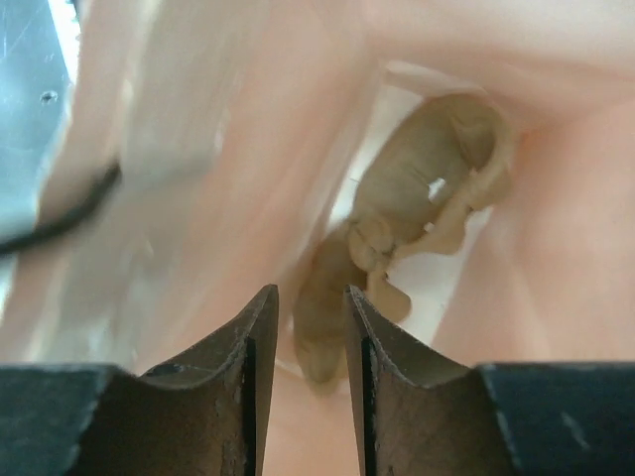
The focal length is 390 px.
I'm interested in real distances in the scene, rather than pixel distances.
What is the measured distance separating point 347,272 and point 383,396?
7.66 inches

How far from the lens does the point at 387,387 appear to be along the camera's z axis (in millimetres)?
70

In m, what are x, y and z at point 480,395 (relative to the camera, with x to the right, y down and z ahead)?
(0.016, 0.015, 0.037)

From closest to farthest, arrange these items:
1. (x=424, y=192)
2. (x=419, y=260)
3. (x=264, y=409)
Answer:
(x=264, y=409) < (x=424, y=192) < (x=419, y=260)

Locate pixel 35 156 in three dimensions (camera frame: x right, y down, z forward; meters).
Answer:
(-0.201, -0.059, 0.275)

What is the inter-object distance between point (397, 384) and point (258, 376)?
5.2 centimetres

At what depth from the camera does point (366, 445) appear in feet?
0.32

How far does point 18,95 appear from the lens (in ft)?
0.86

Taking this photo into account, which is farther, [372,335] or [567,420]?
[372,335]

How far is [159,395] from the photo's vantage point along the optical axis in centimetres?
4.2

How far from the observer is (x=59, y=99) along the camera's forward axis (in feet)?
0.87

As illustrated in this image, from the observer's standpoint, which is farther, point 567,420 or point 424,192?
point 424,192

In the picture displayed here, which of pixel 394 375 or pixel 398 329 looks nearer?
pixel 394 375

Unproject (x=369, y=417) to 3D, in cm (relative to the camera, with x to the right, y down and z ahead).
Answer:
(1.3, 4.3, 9.3)

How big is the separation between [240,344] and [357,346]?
0.04 meters

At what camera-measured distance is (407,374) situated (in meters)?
0.07

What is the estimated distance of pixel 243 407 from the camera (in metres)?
0.08

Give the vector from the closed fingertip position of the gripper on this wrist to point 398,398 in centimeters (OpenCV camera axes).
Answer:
(1.5, 0.4, -8.8)

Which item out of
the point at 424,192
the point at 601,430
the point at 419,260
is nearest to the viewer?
the point at 601,430

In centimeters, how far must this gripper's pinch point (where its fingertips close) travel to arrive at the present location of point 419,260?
17.0

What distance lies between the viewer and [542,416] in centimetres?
3.1

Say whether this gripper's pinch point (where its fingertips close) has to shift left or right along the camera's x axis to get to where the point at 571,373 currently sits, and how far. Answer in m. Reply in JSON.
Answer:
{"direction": "right", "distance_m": 0.024}

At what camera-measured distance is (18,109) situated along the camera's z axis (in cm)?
26.5

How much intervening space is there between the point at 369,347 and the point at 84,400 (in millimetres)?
69

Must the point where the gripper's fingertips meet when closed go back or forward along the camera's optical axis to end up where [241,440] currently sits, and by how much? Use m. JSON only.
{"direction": "back", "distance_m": 0.067}

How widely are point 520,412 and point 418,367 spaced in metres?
0.04
